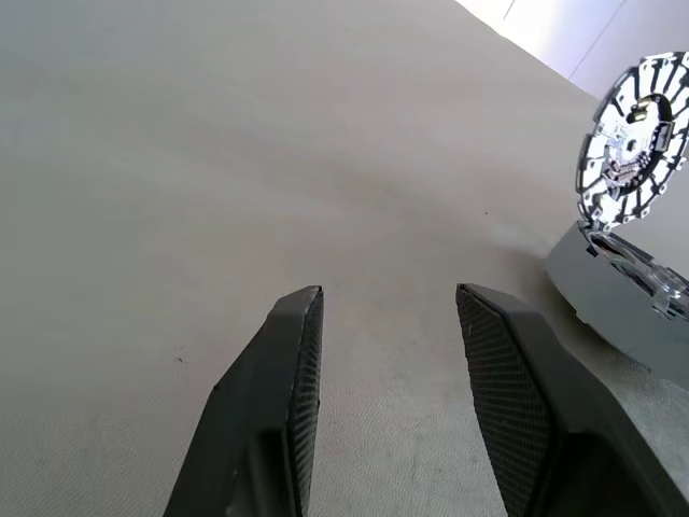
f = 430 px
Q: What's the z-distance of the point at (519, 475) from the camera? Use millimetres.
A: 69 millimetres
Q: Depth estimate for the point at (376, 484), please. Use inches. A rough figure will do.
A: 5 inches
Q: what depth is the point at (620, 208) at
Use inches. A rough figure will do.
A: 9 inches
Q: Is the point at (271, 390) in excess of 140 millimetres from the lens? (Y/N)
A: N
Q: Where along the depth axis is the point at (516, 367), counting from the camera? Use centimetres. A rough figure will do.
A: 7 centimetres
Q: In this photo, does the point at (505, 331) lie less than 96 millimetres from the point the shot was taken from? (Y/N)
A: Y
